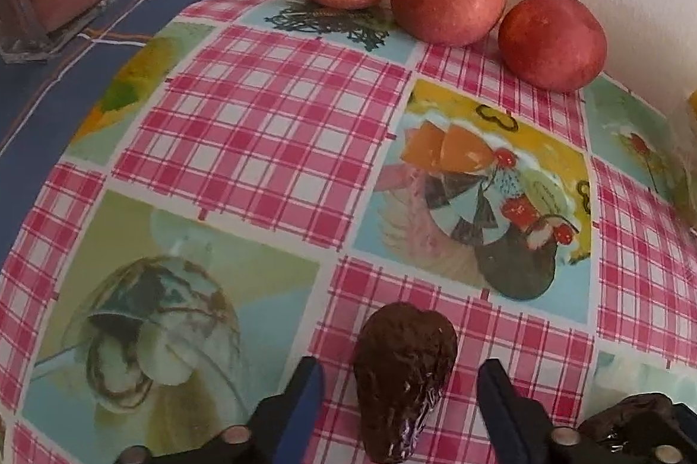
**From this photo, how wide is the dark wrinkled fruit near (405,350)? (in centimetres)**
2.9 centimetres

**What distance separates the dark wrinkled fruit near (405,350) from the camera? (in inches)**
4.2 inches

